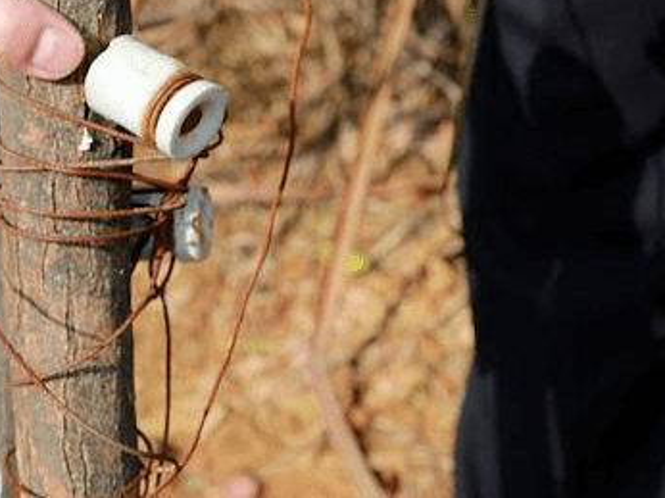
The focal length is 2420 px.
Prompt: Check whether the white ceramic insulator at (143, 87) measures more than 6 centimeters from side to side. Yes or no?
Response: no

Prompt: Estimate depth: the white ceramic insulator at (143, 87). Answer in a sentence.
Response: The camera depth at the white ceramic insulator at (143, 87) is 82.9 centimeters.

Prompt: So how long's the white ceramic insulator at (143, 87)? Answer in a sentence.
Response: Taking its longest dimension, the white ceramic insulator at (143, 87) measures about 4.9 centimeters.

